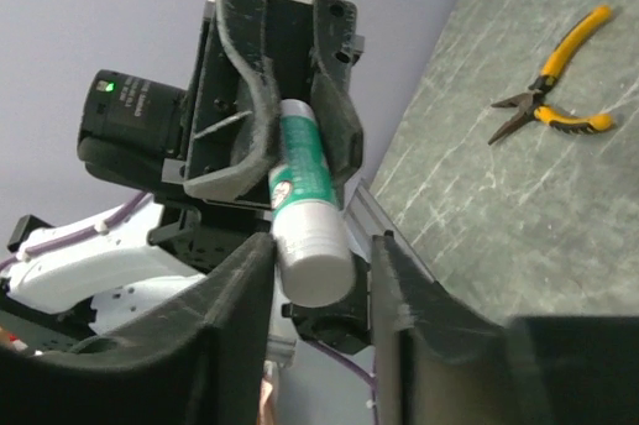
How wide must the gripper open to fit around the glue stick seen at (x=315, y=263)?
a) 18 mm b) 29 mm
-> a
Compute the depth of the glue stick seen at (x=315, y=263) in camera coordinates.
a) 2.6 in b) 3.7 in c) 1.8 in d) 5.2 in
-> d
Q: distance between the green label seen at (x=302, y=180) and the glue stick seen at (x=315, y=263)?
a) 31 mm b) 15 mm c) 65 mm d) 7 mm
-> a
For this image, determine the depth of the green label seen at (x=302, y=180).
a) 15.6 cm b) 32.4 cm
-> a
